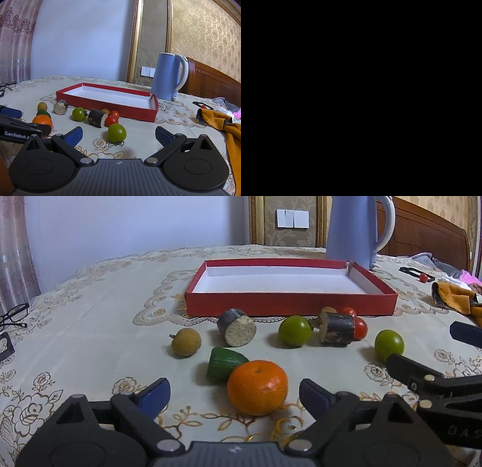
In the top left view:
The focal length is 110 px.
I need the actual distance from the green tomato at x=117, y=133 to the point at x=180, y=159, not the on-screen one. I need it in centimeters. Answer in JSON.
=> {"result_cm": 14.3}
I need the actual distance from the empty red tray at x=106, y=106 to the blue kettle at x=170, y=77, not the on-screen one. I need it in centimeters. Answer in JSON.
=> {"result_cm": 36.4}
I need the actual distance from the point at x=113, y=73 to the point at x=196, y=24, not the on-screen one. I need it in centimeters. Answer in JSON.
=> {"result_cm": 124.1}
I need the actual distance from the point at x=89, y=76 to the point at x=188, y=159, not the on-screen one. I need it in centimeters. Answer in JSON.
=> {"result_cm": 117.5}
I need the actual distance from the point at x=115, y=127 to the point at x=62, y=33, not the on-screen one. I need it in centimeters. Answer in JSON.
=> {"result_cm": 128.3}
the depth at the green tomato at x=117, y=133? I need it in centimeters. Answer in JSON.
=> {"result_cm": 18.7}
